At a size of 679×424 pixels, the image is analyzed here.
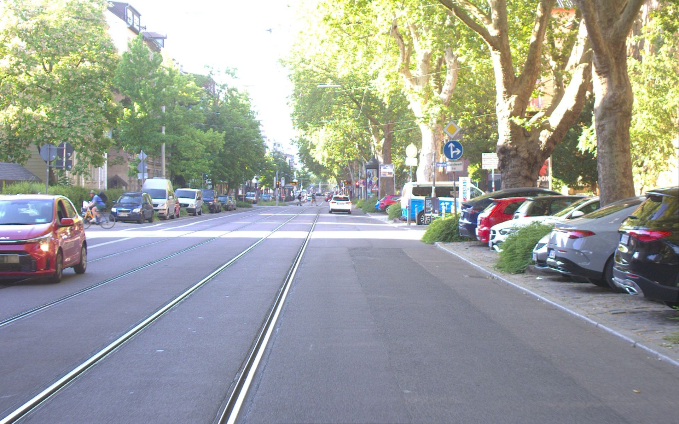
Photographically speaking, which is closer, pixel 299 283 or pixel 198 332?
pixel 198 332

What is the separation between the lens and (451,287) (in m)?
20.4

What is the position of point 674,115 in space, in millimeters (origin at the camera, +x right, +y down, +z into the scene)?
(14745, -4030, 53030)

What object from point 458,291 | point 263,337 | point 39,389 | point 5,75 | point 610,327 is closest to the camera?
point 39,389

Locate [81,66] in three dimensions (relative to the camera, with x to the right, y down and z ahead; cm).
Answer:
(-1497, -818, 7084)

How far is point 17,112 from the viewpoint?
66407mm

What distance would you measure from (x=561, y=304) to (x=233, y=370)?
8.23m

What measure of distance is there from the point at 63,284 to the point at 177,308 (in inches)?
182

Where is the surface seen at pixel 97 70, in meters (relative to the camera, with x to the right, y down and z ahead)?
(-13.85, -7.86, 69.98)

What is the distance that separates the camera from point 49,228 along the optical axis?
20388mm

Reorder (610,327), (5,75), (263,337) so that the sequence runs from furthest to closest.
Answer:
(5,75) > (610,327) > (263,337)

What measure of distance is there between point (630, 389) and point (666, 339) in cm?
339

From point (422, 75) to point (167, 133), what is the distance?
14849mm

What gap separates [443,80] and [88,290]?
54557mm

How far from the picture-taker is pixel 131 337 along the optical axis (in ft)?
42.7

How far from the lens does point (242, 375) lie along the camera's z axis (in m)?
10.2

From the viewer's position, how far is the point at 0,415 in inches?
328

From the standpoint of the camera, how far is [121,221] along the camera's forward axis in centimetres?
5164

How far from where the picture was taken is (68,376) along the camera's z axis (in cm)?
1012

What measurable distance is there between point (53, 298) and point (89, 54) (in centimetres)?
5719

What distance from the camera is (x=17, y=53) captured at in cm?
7207

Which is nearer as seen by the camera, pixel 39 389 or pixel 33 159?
pixel 39 389

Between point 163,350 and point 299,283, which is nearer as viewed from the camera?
point 163,350
